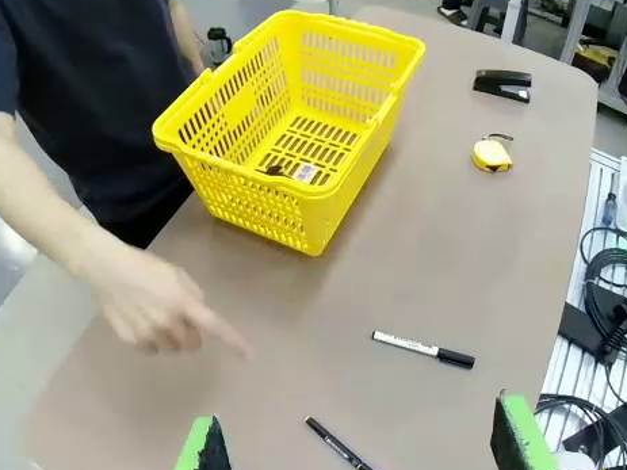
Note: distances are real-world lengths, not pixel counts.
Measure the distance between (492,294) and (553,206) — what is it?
0.216m

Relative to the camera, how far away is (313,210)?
0.565m

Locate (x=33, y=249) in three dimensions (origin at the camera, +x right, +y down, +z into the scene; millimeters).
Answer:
(-1207, 49, 1877)

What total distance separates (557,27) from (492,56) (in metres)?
2.353

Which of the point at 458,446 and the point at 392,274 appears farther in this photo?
the point at 392,274

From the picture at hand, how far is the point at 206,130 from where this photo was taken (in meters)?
0.678

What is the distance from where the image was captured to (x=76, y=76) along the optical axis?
0.640 meters

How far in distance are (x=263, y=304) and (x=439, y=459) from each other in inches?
12.12

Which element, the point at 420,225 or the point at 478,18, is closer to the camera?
the point at 420,225

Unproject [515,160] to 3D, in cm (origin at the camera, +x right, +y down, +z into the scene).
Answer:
(35.3, -13.5, 80.8)

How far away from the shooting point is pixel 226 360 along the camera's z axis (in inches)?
24.15

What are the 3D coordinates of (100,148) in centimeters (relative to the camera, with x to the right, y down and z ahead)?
(-35.0, -14.6, 75.2)

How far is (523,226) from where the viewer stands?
72.4 cm

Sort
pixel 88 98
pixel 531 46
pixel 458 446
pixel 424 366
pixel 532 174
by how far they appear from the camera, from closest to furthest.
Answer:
pixel 458 446 → pixel 424 366 → pixel 88 98 → pixel 532 174 → pixel 531 46

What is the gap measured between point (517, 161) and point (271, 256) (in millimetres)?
460

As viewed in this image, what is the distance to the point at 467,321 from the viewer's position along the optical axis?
63.3cm

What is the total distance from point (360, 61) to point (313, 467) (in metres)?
0.594

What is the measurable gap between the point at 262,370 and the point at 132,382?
17.7cm

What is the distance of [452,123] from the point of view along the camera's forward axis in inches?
33.93

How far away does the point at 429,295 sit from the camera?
65.9cm

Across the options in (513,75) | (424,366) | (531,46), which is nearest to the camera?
(424,366)

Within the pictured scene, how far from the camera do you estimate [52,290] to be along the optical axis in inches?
68.54

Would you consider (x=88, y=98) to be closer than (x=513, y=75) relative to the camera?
Yes
